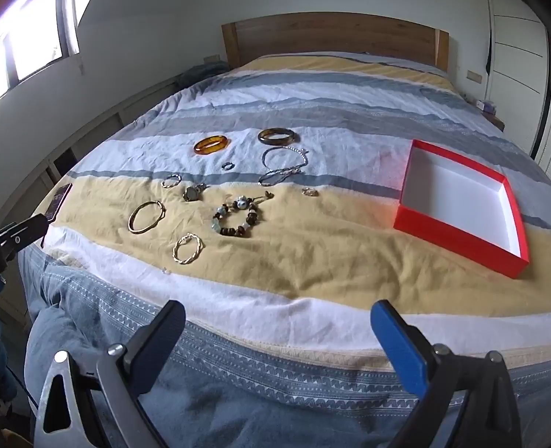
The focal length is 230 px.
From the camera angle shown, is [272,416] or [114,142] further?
[114,142]

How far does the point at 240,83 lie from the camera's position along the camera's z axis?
3.472 ft

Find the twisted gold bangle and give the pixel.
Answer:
(187, 248)

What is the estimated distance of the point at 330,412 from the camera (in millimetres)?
122

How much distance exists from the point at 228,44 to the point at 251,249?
2.06 meters

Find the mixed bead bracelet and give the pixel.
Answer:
(239, 217)

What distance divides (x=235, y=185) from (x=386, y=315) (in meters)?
0.30

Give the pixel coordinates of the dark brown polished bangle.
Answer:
(277,136)

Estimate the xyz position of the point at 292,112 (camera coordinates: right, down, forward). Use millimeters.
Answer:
(44, -298, 549)

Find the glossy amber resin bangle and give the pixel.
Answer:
(212,143)

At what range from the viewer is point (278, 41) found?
1399mm

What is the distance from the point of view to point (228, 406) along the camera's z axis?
5.16 inches

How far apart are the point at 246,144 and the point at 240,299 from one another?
0.33 meters

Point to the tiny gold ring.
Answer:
(311, 191)

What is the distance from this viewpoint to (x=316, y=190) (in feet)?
1.00

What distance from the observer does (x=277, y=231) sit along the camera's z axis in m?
0.26

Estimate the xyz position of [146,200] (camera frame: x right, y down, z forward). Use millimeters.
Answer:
(-226, -44, 350)

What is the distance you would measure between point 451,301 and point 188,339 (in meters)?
0.26

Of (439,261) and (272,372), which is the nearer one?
(272,372)

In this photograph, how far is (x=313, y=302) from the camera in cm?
19.5

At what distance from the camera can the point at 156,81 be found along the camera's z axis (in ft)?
4.63

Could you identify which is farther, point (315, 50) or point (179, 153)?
point (315, 50)
